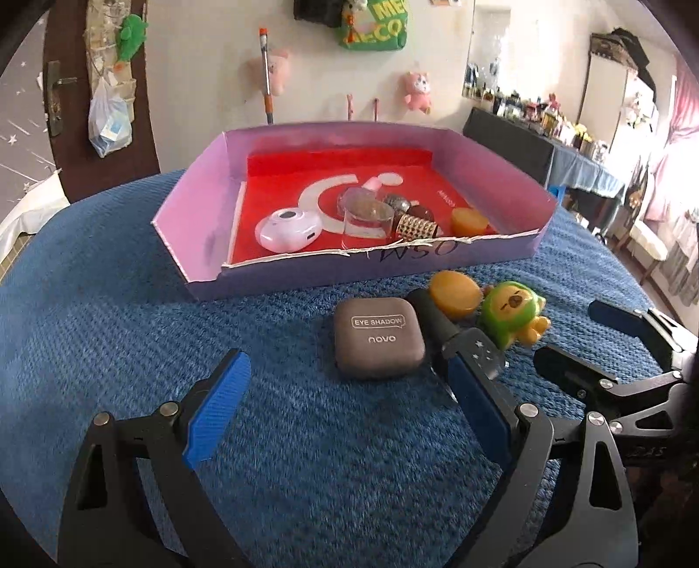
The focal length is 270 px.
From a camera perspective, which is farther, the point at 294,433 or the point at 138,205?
the point at 138,205

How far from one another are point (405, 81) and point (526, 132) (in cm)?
66.5

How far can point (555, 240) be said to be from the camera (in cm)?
26.4

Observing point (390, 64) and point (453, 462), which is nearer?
point (453, 462)

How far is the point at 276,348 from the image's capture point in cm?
14.9

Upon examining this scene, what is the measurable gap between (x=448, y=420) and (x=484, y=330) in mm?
65

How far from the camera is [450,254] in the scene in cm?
18.4

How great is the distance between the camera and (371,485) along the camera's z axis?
97 mm

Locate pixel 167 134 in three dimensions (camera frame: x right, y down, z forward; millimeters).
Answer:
(-938, -755, 1028)

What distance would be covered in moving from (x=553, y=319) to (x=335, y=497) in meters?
0.20

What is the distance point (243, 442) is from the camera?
10.7 centimetres

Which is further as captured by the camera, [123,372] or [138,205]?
[138,205]

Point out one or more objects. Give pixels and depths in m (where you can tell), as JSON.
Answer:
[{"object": "clear cup", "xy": [365, 219]}, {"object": "studded tube", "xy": [417, 227], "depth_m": 0.205}, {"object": "dark door", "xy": [83, 109]}, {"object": "black starred tube", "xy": [455, 332], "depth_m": 0.144}, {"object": "orange disc", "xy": [468, 222], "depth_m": 0.229}, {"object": "purple cardboard tray", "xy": [210, 192], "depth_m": 0.223}]

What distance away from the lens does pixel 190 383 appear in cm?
12.5

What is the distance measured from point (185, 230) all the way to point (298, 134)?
0.20 m

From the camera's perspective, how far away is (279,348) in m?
0.15

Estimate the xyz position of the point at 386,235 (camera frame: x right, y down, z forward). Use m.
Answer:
(0.034, -0.037, 0.225)

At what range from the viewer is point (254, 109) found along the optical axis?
108.7cm
